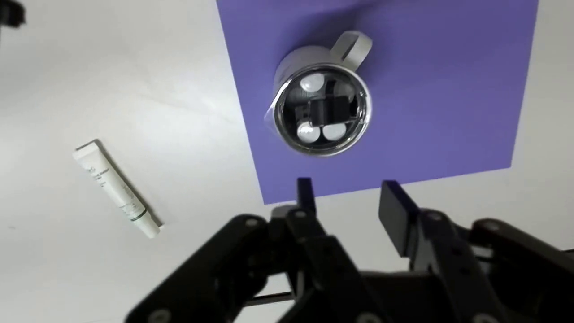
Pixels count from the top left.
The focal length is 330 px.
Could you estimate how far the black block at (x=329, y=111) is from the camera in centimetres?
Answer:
28.4
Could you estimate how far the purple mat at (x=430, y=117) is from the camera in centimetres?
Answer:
39.3
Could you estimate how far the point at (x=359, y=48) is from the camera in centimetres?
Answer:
27.9
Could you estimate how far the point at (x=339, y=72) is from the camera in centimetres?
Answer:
26.8
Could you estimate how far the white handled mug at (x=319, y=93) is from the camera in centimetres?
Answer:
29.4
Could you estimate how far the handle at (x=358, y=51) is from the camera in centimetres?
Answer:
27.9
